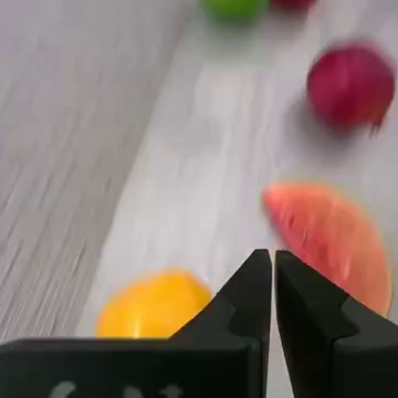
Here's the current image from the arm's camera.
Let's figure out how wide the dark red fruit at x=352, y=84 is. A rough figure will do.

82 mm

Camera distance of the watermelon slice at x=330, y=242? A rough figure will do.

274 mm

